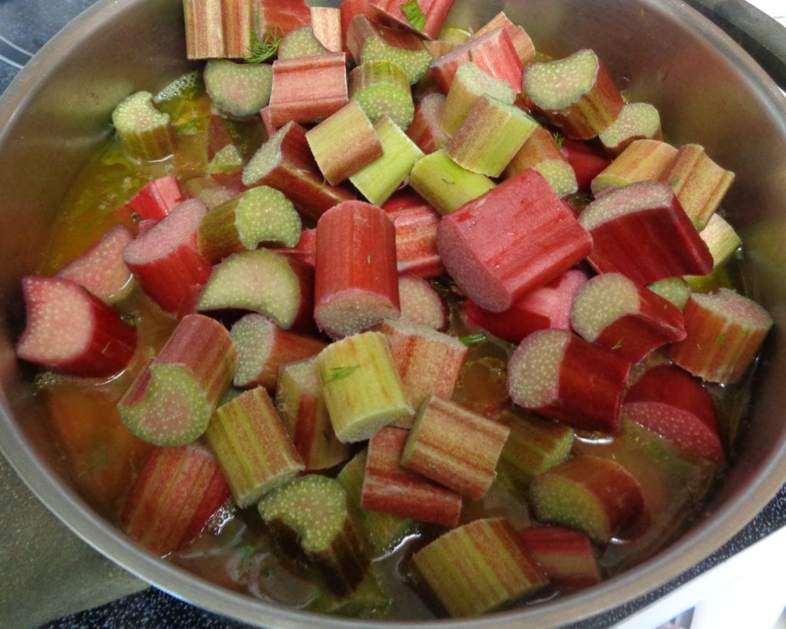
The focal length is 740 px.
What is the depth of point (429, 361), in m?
0.19
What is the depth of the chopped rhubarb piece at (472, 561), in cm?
17.6
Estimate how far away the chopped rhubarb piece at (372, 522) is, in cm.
18.7
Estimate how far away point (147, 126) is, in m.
0.24
